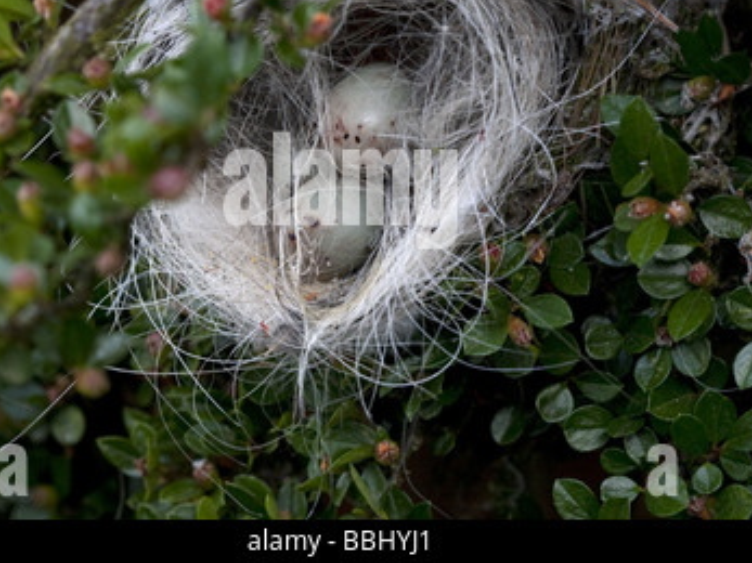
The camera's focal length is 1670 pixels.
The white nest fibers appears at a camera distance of twenty-nine centimetres.
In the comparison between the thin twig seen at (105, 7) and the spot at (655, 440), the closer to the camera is the thin twig seen at (105, 7).
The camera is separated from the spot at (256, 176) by twenty-nine centimetres.
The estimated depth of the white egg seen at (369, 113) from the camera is twenty-nine centimetres.
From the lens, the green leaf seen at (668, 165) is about twenty-five centimetres away.
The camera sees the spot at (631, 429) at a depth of twenty-six centimetres.
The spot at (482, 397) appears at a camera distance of twenty-nine centimetres.
